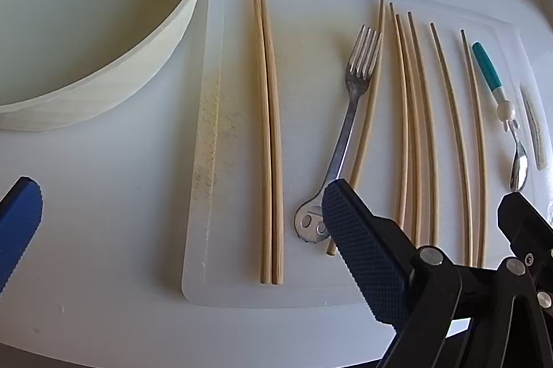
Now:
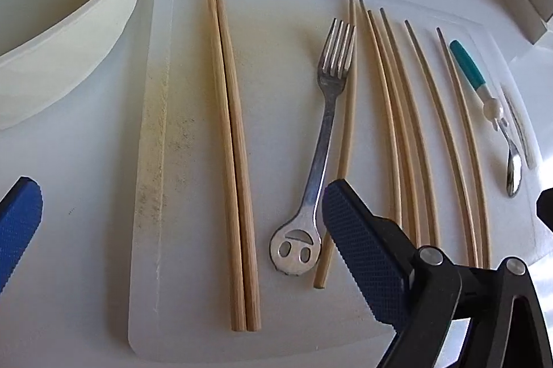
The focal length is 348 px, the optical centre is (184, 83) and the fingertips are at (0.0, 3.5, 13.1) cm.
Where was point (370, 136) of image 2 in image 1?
[386, 132]
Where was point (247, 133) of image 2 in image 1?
[282, 126]
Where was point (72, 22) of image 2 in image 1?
[147, 44]
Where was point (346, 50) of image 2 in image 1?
[371, 54]
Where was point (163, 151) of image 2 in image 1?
[215, 139]
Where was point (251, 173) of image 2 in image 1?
[283, 159]
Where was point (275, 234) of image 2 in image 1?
[299, 209]
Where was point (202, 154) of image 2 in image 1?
[246, 142]
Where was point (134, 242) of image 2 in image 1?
[190, 211]
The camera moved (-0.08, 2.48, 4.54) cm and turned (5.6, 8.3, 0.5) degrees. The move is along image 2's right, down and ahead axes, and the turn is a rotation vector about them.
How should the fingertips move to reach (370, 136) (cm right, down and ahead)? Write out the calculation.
Same point in image 1: (386, 132)
Lens distortion: too large to triangulate
Depth by eye ≈ 20.2 cm
Right of the camera ≈ 12.1 cm
Down from the camera ≈ 3.5 cm
Offset = (right, down, depth) - fingertips = (12.1, 3.5, 20.2) - (0.0, 3.5, 13.1) = (12.1, 0.0, 7.1) cm
Would closing now pinch that exact spot? no
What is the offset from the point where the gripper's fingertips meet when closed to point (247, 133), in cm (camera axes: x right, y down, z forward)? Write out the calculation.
Same point in image 1: (282, 126)
Lens distortion: small
With the camera's turn undone = (282, 126) rotated by (-5.6, -8.3, -0.5) degrees = (231, 159)
Disparity in y = 159 - 133 = 26 px
Pixels from centre = 159 - 83 = 76 px
Depth = (focal length · move down - pixels from centre · move ahead) / disparity = (348 · 2.48 - 76 · 4.54) / 26 = (863.04 - 345.04) / 26 = 518 / 26 = 19.9 cm
Right of the camera = (x - centre x) · depth / focal length = (247 - 184) · 19.9 / 348 = 3.6 cm
Down from the camera = (y - centre y) · depth / focal length = (133 - 83) · 19.9 / 348 = 2.9 cm
Offset = (right, down, depth) - fingertips = (3.6, 2.9, 19.9) - (0.0, 3.5, 13.1) = (3.6, -0.6, 6.8) cm
Would closing now pinch that exact spot? no
